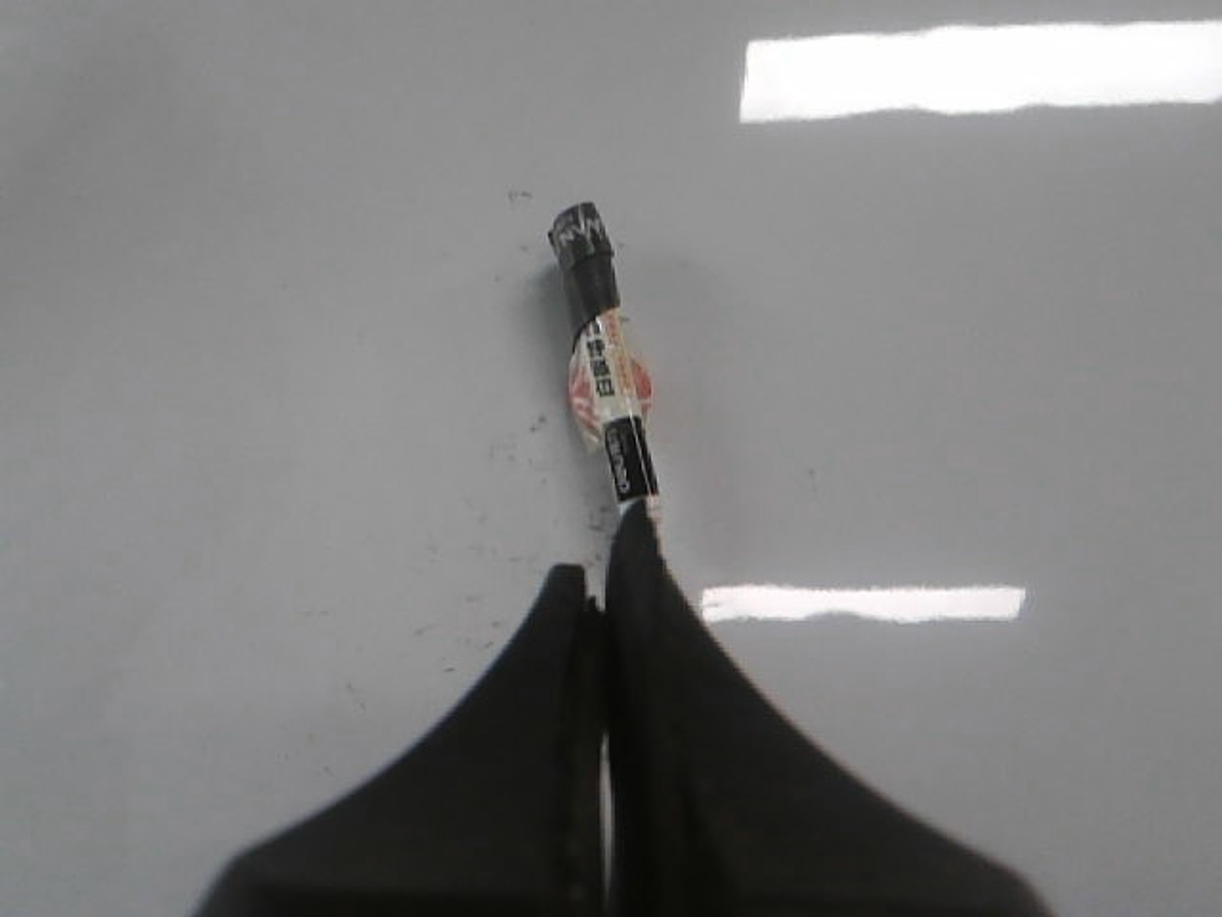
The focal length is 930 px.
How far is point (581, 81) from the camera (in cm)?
38.4
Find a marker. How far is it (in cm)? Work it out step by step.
Location: (608, 381)
Opposite edges: (569, 366), (635, 358)
Span in the image = √((635 − 569)² + (366 − 358)²) = 66 px
Real span ≈ 2.4 cm
Depth = focal length × real span ÷ span in the image = 930 × 2.4 ÷ 66 = 33.8 cm
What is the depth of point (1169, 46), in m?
0.374
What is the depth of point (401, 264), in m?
0.368
